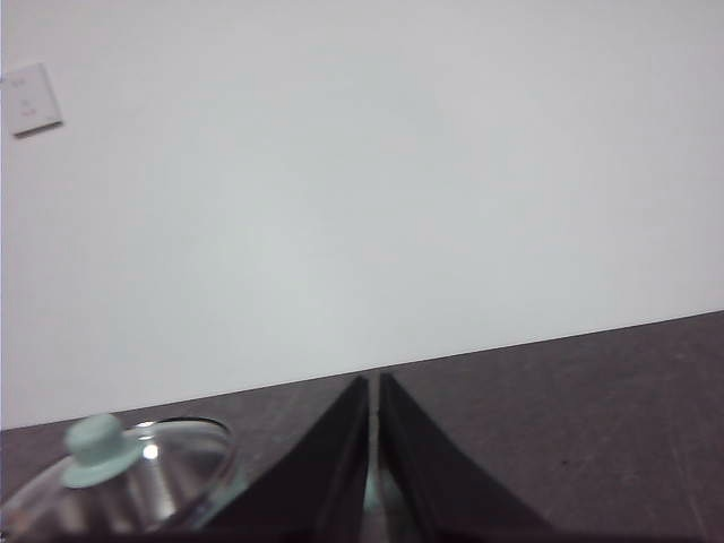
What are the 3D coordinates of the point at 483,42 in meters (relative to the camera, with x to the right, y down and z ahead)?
(0.150, -0.303, 0.683)

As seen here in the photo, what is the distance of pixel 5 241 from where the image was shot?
0.84 meters

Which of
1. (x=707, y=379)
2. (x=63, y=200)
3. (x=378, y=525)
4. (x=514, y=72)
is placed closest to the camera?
(x=378, y=525)

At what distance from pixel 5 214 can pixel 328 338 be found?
56.5cm

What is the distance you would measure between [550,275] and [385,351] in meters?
0.28

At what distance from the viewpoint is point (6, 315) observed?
87.9 centimetres

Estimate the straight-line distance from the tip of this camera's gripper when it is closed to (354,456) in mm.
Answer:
30

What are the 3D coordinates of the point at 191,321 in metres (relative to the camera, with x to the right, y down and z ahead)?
(-0.293, 0.085, 0.836)

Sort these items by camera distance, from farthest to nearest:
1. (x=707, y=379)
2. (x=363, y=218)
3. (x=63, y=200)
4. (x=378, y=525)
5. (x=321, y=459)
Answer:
(x=63, y=200) → (x=363, y=218) → (x=707, y=379) → (x=378, y=525) → (x=321, y=459)

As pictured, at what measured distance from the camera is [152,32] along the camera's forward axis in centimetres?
73.2

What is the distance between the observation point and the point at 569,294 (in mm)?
745

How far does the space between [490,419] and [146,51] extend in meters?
0.69

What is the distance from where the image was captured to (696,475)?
1.386 ft

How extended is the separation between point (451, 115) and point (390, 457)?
2.193 ft

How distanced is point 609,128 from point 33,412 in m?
1.05

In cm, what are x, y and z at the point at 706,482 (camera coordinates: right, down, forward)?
(27.2, 17.2, 41.3)

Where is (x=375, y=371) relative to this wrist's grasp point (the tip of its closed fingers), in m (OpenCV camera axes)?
(0.005, 0.131, 0.678)

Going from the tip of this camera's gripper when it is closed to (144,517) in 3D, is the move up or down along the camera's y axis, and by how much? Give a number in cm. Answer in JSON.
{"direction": "down", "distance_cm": 13.2}

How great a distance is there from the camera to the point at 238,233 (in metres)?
0.79

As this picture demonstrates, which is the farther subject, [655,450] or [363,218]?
[363,218]

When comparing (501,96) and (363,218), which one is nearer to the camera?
(501,96)

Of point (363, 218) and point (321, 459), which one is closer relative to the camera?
point (321, 459)

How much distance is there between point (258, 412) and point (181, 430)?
14.79 inches

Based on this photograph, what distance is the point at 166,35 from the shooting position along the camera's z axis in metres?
0.73

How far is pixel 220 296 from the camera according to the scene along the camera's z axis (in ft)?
2.69

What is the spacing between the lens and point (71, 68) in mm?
758

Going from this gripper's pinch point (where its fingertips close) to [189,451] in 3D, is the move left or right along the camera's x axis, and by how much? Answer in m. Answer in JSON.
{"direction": "left", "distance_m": 0.136}
